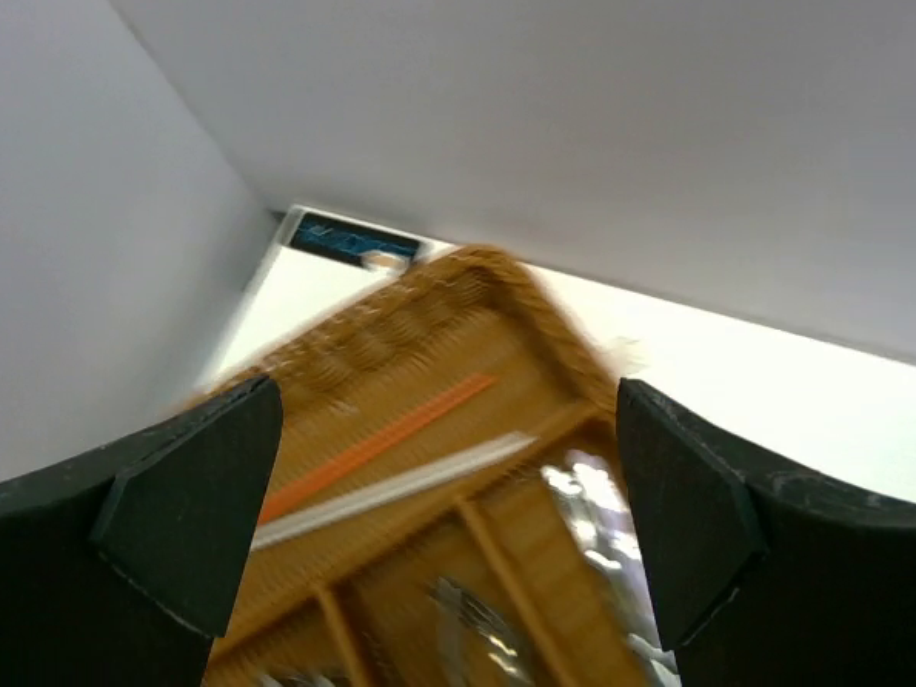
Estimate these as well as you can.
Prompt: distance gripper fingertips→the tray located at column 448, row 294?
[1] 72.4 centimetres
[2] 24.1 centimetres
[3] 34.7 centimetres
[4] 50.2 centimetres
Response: 2

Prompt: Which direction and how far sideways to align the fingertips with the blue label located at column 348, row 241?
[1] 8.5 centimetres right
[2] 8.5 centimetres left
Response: 2

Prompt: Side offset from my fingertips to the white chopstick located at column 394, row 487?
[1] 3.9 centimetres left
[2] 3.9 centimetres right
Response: 1

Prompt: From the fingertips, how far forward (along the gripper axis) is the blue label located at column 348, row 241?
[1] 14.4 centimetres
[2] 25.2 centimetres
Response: 2

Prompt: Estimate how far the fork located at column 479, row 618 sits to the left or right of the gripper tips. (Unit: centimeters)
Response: 1.2 centimetres right

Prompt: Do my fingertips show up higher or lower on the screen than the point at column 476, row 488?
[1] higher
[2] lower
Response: 1

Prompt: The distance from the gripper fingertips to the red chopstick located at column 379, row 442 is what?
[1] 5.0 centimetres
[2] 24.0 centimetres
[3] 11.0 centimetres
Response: 2

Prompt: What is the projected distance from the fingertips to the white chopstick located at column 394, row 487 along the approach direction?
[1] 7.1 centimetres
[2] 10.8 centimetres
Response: 1

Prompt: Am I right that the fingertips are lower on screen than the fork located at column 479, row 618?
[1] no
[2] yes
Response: 1

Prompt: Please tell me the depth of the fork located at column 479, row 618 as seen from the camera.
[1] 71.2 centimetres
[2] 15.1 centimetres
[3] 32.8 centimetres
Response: 3

